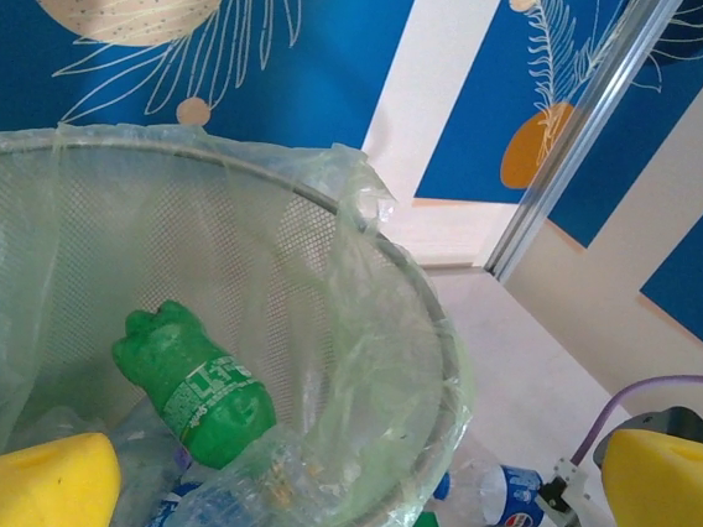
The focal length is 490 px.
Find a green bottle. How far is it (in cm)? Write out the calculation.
Pixel: (203, 394)
Opposite edges: (156, 408), (224, 350)
Span in pixels = sqrt((224 - 156)^2 + (408 - 350)^2) = 89 px
True span ≈ 5.5 cm
Depth = focal length * true span / span in pixels = 490 * 5.5 / 89 = 30.3 cm
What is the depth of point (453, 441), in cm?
19.1
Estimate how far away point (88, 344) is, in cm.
31.7
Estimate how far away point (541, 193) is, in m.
0.87
